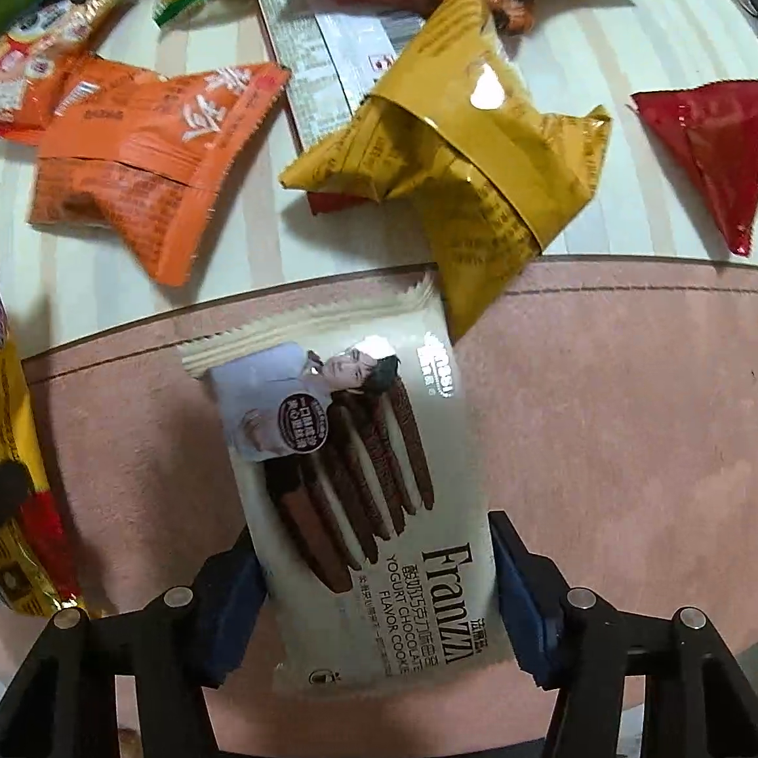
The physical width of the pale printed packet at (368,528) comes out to 52 millimetres.
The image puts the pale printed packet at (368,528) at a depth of 84 millimetres.
